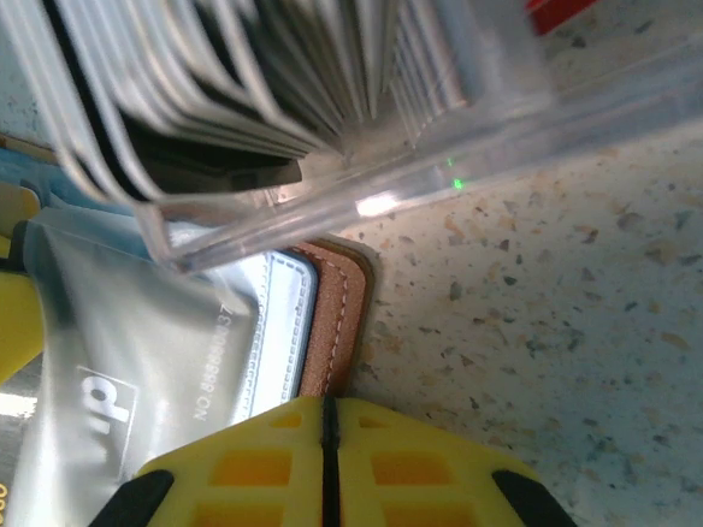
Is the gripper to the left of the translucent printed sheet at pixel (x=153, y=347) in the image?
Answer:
no
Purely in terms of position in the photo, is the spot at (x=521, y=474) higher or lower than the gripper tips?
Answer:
lower
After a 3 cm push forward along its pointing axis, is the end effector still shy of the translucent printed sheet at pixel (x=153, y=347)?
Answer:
no
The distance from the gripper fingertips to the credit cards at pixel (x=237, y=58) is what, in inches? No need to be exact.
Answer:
3 in
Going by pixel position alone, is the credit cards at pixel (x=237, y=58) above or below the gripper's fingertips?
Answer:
above
